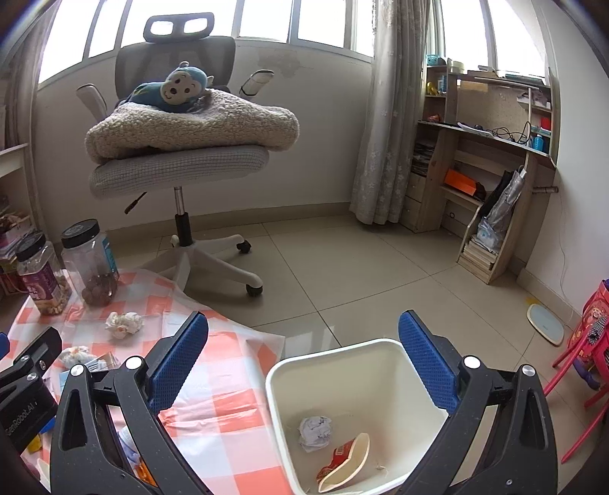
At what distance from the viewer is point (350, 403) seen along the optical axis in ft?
1.296

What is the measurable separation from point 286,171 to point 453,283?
1.062 m

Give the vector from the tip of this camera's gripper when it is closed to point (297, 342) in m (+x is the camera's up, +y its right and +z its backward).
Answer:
(-0.236, -0.022, -0.518)

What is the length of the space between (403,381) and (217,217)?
1.194 m

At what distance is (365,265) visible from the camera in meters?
1.030

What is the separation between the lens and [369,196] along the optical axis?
1.263 meters

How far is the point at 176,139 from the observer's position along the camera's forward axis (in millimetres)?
410

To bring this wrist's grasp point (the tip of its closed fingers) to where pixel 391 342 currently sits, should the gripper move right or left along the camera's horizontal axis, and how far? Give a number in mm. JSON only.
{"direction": "right", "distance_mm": 138}

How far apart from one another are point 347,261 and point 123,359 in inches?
36.96

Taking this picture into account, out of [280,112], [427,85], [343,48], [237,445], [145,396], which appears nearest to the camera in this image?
[145,396]

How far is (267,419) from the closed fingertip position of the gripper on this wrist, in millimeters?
201

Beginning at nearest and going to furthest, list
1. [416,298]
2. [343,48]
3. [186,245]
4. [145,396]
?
[145,396] < [186,245] < [416,298] < [343,48]

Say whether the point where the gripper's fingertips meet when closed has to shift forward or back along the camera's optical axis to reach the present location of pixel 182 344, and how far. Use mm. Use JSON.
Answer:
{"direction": "back", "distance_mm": 48}

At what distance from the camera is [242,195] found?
4.105 ft

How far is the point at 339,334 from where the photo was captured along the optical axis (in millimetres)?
682

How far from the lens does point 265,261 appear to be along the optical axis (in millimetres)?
1008

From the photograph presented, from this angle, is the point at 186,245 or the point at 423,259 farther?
the point at 423,259

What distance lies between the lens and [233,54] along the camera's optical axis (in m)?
0.675

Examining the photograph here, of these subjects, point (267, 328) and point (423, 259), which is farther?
point (423, 259)

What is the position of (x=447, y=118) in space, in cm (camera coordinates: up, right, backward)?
(89.7, 98.2, -121.4)

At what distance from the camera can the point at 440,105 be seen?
1244 millimetres

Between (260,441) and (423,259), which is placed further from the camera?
(423,259)

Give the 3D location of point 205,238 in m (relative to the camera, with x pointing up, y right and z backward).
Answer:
(0.056, -0.516, -1.153)

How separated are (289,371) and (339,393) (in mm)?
137

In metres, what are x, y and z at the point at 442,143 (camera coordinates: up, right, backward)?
(0.638, 0.840, -1.143)

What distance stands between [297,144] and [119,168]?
1030 mm

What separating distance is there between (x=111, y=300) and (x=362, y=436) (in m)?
0.556
